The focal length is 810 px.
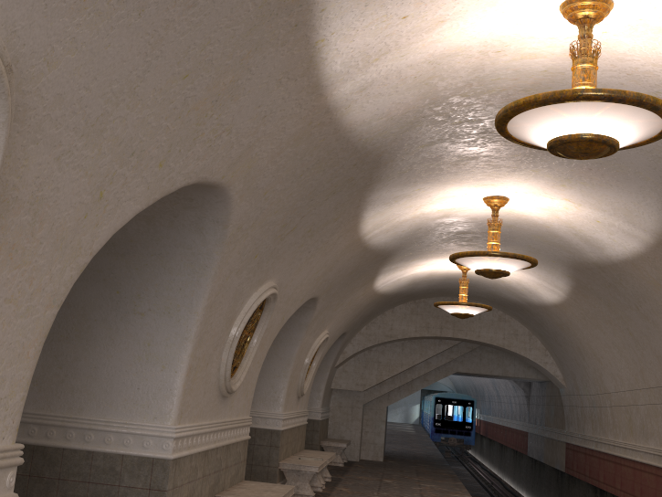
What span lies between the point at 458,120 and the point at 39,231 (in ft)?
13.6

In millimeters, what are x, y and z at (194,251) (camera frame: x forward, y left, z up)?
(6151, 1038, -24)

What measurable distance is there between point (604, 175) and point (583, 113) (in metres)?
3.74

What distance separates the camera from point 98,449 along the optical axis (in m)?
6.45

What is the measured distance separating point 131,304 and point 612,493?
1163 cm

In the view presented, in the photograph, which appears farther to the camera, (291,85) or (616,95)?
(291,85)

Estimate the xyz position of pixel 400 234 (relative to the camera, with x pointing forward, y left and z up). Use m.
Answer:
(10.86, -0.93, 0.19)

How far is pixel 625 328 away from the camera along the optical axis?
12226 millimetres

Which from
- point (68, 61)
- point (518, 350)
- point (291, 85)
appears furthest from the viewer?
point (518, 350)

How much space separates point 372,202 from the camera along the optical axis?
8545mm

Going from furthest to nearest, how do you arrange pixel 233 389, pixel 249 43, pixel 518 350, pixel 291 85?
1. pixel 518 350
2. pixel 233 389
3. pixel 291 85
4. pixel 249 43

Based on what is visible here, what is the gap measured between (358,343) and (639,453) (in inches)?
287

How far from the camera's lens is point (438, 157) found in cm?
775

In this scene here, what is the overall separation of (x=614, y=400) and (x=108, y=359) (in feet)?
34.7

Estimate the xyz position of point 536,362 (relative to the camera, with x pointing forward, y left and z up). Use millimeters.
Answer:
(18537, -4641, -2567)

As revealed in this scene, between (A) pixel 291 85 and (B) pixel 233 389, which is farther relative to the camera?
(B) pixel 233 389

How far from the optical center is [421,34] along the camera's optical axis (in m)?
4.97

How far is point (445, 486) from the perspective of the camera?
16.1 m

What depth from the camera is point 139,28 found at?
3249 millimetres

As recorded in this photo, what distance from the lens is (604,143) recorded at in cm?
457

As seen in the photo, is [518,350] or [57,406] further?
[518,350]

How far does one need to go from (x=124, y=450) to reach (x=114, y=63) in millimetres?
4013

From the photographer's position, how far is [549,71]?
5.87 m
